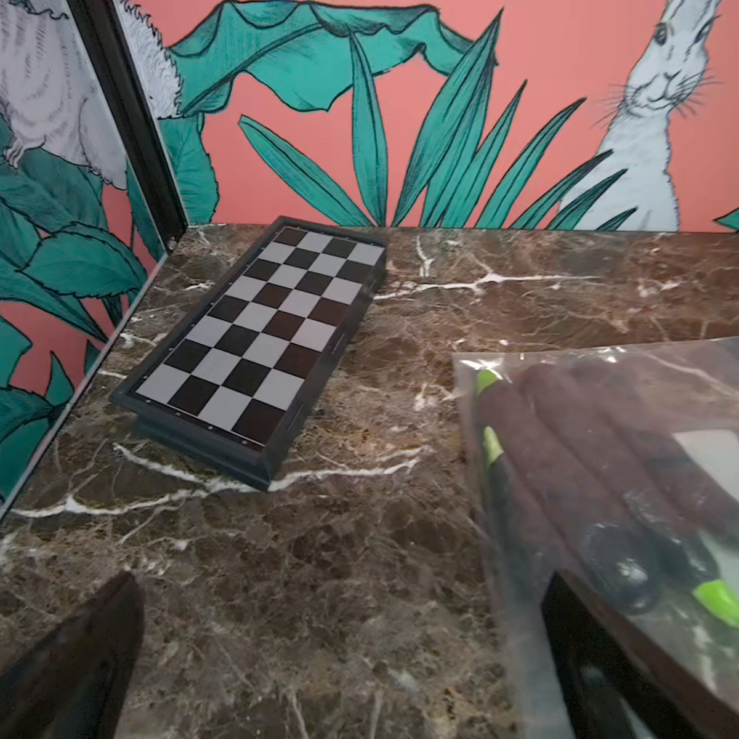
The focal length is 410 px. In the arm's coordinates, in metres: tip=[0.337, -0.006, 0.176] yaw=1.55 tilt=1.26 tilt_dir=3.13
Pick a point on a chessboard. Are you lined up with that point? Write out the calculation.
Chessboard: at (225, 388)
Spot straight below the gripper: (351, 707)
Error right in the image ≈ -0.085 m
Error up in the image ≈ 0.165 m
Image right, in the arm's axes = (cos(yaw), sin(yaw)) = (cos(1.55), sin(1.55)) = (0.021, 1.000)
Image up, in the arm's axes = (-sin(yaw), cos(yaw)) = (-1.000, 0.021)
Move = error right × image right + error up × image up = -0.085 × (0.021, 1.000) + 0.165 × (-1.000, 0.021) = (-0.167, -0.082) m
Goal = tip + move = (0.337, -0.006) + (-0.167, -0.082) = (0.170, -0.088) m
Distance to move = √((-0.167)² + (-0.082)²) = 0.186 m
Lined up (within 0.02 m)? 0.186 ≥ 0.02, so no
